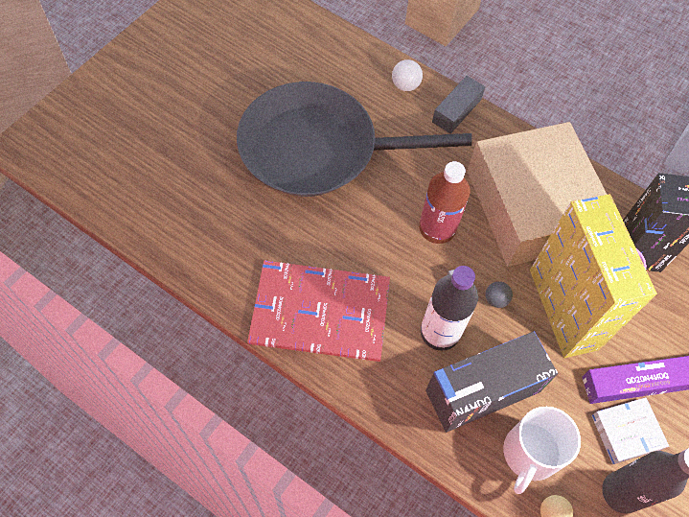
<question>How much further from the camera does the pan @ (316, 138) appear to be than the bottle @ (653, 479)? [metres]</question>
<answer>Around 0.40 m.</answer>
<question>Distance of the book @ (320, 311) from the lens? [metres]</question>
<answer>Around 1.15 m.</answer>
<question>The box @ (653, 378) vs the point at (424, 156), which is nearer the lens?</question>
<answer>The box @ (653, 378).</answer>
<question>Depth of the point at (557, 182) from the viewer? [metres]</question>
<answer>Around 1.18 m.</answer>
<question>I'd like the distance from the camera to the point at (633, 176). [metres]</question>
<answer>Around 2.44 m.</answer>
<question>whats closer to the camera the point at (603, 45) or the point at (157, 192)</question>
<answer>The point at (157, 192).</answer>
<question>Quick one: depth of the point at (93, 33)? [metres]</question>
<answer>Around 2.64 m.</answer>
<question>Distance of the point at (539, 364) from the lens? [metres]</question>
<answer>Around 1.03 m.</answer>
